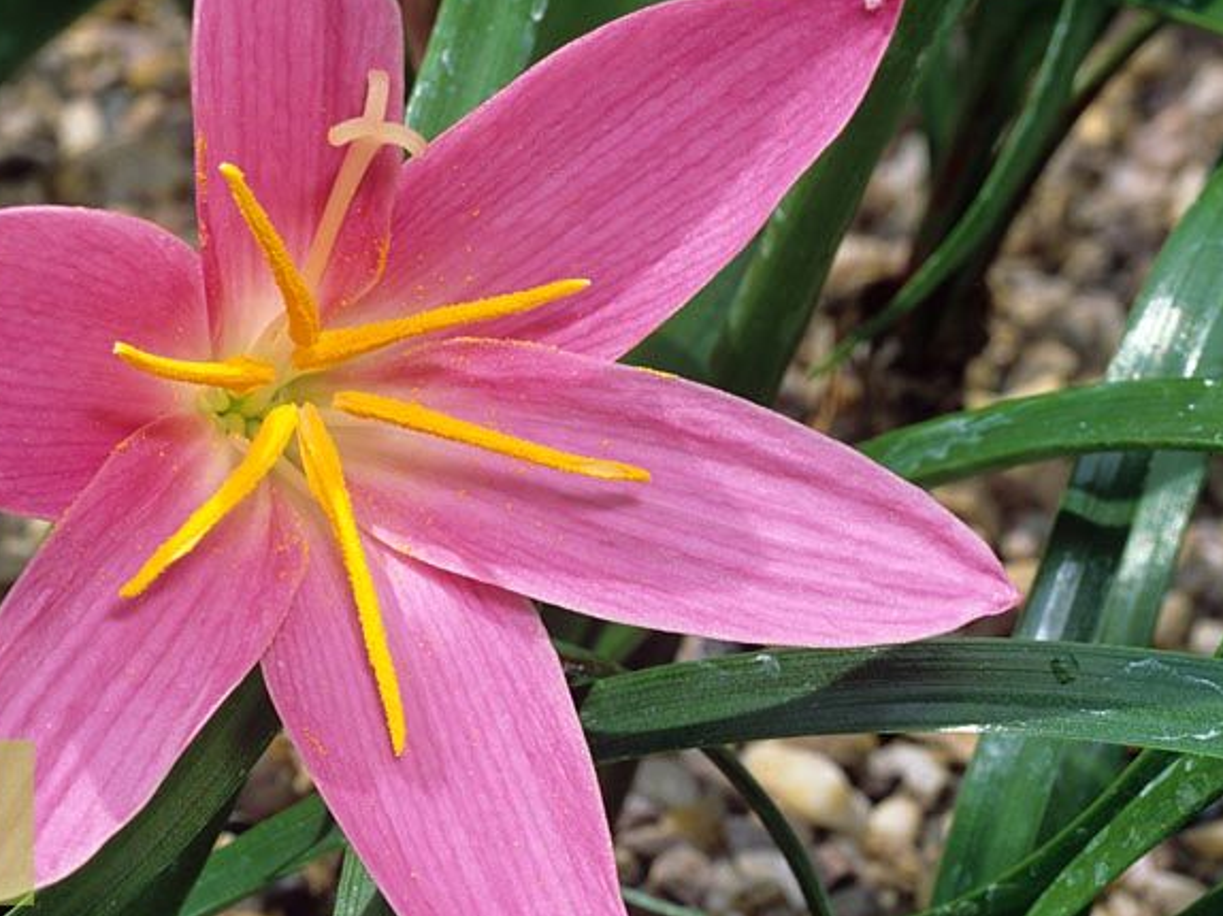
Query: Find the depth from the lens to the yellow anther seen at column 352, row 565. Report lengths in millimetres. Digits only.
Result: 185
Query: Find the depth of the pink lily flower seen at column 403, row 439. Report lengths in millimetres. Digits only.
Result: 200
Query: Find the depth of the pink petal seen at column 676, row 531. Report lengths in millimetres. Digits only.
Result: 194
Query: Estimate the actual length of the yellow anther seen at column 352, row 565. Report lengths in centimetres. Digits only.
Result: 2.1
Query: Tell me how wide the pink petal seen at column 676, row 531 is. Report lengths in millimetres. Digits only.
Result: 15
